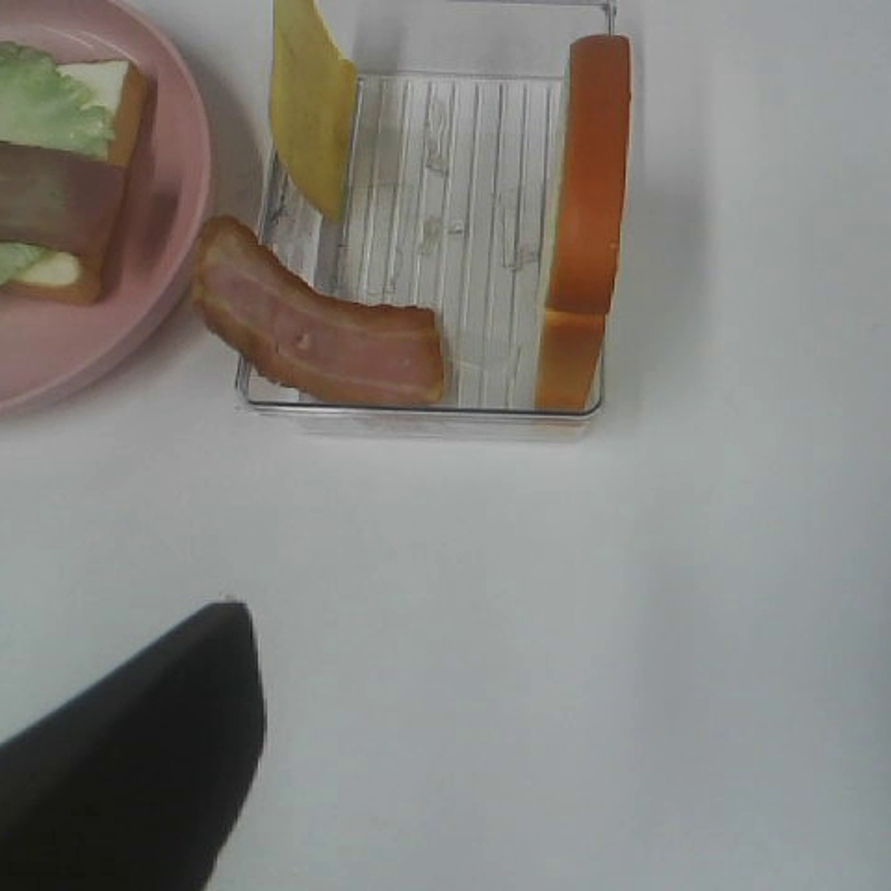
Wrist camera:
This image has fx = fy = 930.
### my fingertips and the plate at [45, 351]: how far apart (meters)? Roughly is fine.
0.35 meters

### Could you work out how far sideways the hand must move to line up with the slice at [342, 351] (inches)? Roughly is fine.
3 inches left

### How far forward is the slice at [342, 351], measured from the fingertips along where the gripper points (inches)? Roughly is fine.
10 inches

